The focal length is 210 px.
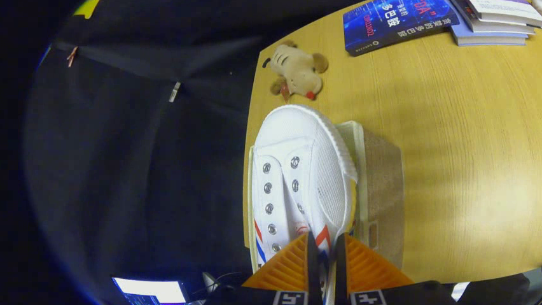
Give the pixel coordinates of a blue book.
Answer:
(396, 17)

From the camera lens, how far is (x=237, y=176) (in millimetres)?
1052

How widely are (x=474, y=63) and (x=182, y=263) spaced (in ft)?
4.124

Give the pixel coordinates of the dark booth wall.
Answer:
(126, 138)

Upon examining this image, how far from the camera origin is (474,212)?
187 mm

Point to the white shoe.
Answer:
[298,176]

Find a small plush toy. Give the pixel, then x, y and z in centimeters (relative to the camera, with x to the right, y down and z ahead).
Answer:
(298, 71), at (5.6, -22.4, 47.1)

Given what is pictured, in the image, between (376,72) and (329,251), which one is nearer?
(329,251)

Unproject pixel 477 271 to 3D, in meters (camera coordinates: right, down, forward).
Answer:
(0.301, 0.229, 0.148)

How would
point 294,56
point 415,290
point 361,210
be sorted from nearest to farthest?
point 415,290 < point 361,210 < point 294,56

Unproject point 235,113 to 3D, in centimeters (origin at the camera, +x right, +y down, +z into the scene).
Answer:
(-20.3, -23.7, 111.4)

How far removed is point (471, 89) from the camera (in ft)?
0.690

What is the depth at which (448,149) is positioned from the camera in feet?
0.788

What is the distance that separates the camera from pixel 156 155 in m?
0.872

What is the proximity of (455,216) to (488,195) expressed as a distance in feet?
0.223

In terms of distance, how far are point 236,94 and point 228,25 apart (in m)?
0.481

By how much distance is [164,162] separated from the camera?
0.886 m

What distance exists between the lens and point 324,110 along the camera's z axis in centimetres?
45.5

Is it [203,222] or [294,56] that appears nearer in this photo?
[294,56]

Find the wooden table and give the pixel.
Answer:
(501, 170)

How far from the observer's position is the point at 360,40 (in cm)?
36.2

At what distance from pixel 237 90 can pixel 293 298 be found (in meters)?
1.151
